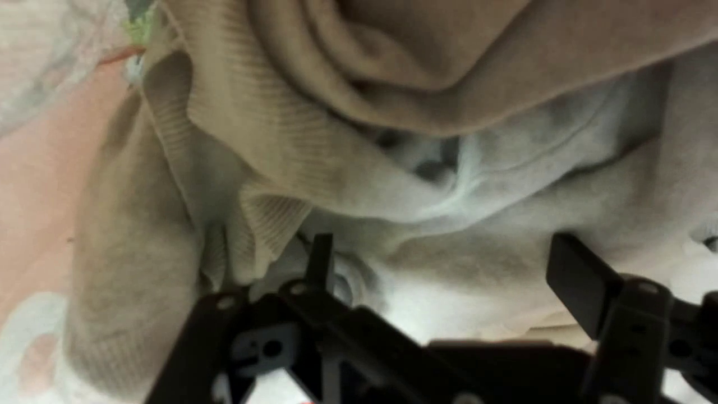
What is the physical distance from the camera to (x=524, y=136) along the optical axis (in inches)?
4.84

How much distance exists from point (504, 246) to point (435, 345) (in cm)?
7.6

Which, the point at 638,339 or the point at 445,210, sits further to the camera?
the point at 445,210

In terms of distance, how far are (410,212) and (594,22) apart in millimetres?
70

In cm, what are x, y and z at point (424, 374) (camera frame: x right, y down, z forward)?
(1.1, 3.2, 7.6)

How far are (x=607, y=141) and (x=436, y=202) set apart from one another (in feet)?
0.185

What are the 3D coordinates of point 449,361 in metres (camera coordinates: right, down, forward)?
(0.019, 0.034, 0.090)

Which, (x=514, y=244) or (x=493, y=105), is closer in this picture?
(x=493, y=105)

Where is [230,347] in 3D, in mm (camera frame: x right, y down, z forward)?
(-31, 34, 97)

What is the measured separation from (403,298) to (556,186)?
0.078m

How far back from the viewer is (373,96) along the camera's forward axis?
113 mm

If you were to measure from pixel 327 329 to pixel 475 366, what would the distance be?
3.3 centimetres

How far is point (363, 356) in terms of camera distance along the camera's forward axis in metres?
0.083

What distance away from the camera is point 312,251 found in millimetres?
141

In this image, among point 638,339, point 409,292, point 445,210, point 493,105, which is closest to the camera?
point 638,339

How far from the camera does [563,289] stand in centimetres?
14.8

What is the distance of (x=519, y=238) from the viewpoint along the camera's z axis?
15.6 centimetres

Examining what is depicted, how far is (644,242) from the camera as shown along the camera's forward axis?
13.9 centimetres

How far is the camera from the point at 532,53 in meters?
0.106

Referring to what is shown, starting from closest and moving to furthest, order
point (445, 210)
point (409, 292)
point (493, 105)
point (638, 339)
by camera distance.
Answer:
1. point (638, 339)
2. point (493, 105)
3. point (445, 210)
4. point (409, 292)

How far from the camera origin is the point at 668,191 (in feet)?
0.414
